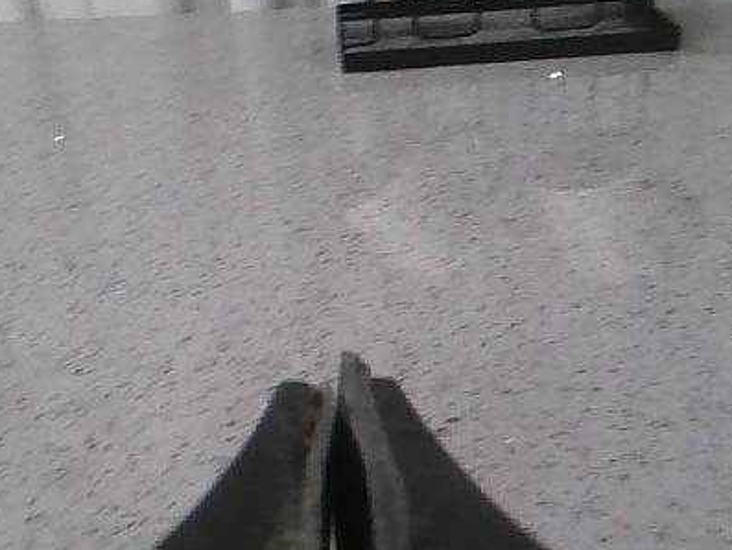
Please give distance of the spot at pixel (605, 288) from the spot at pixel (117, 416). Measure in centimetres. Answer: 19.1 cm
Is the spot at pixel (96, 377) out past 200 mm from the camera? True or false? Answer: True
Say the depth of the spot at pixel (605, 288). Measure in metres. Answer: 0.360 m
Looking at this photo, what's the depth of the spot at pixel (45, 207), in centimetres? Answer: 44.7 cm
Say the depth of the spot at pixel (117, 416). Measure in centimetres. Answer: 30.7 cm
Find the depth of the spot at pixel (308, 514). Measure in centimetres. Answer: 8.4 cm
